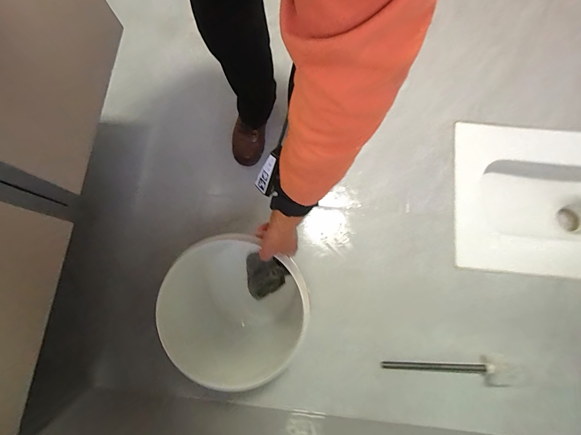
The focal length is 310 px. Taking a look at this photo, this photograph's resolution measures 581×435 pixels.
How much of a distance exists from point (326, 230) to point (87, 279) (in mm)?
661

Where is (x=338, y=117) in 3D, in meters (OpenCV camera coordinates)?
(0.037, -0.078, 0.241)

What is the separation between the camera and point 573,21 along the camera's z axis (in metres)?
1.082

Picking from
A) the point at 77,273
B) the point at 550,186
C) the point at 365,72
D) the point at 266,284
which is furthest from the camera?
the point at 550,186

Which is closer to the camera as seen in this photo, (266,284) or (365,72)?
(365,72)

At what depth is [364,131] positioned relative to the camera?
0.269 m

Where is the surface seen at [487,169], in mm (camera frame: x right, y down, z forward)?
(607, -149, 947)

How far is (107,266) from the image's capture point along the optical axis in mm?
850

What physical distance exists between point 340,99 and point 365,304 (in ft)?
2.465

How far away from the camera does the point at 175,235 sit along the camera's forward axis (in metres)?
0.915

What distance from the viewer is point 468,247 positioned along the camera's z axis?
92.1 cm

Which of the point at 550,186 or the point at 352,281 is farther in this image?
the point at 550,186

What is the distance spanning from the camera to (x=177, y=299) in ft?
2.330

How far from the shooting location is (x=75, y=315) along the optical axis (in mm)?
807

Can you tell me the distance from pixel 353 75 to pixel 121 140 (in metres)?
0.908

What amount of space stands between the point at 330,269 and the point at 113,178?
695mm

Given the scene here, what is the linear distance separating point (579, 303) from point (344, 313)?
0.659 m

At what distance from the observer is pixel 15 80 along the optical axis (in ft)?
1.459

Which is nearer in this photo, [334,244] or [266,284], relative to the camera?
[266,284]

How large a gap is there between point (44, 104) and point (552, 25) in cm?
155.0

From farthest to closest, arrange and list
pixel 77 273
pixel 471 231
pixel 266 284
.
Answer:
pixel 471 231 > pixel 77 273 > pixel 266 284

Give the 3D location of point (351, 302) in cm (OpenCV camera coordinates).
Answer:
(17.3, 24.0, 87.3)

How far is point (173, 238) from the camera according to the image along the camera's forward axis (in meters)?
0.912
